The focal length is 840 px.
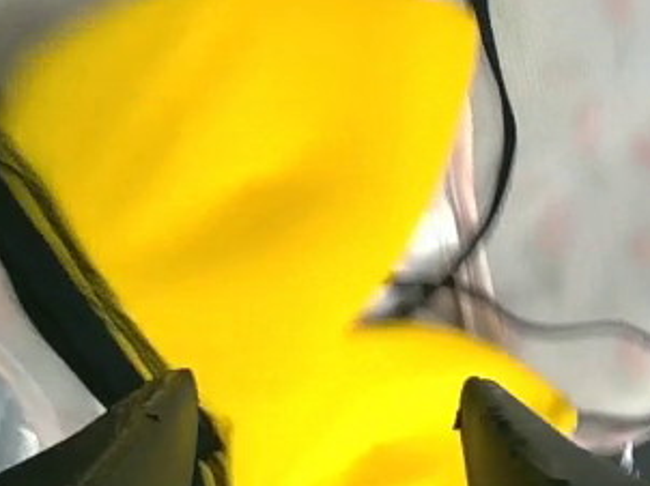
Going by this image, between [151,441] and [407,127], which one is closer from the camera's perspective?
[151,441]

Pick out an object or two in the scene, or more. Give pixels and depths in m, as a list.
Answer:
- bra (261, 162): 0.243 m

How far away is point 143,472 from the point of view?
0.344ft

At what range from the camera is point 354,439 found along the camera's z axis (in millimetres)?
290

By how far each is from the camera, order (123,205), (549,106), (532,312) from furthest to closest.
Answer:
(532,312) > (549,106) > (123,205)

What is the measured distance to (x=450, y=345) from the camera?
29.8 cm

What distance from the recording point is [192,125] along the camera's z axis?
231mm

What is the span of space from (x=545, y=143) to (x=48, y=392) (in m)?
0.208

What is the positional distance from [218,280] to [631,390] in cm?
25.0

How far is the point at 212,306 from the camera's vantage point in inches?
9.68

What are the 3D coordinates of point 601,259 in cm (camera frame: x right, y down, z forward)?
(12.4, 0.7, 37.3)

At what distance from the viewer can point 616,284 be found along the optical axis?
0.383m

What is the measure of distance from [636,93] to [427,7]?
143 mm

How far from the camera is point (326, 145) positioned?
0.250 m

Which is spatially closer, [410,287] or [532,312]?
[410,287]

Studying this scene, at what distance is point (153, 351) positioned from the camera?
0.241m

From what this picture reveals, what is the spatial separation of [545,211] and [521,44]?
0.241 feet

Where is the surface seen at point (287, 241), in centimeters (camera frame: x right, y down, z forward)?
(-1.1, 0.0, 25.1)
